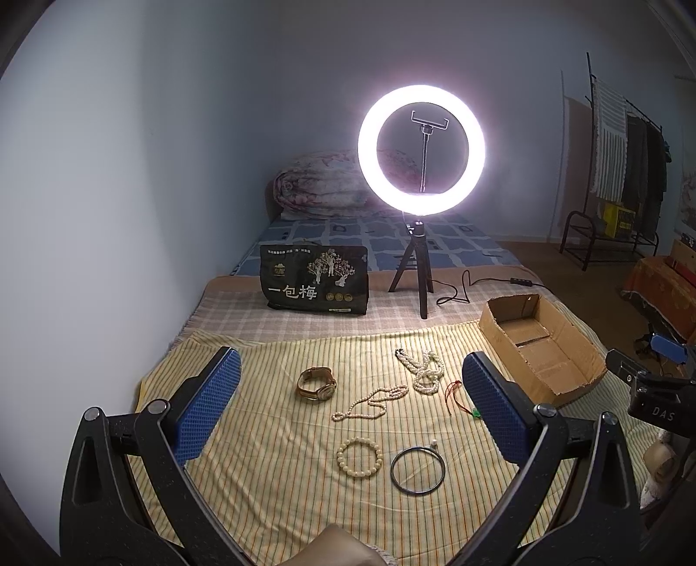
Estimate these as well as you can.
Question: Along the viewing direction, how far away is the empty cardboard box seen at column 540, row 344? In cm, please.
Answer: 43.7 cm

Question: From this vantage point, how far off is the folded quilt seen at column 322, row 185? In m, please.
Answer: 1.223 m

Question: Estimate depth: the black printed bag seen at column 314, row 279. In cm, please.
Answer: 56.7 cm

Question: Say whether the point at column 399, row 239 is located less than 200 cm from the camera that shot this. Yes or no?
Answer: Yes

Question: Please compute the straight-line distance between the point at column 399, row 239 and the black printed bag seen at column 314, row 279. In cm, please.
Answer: 57.0 cm

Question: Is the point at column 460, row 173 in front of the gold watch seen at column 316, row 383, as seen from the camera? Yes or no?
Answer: No

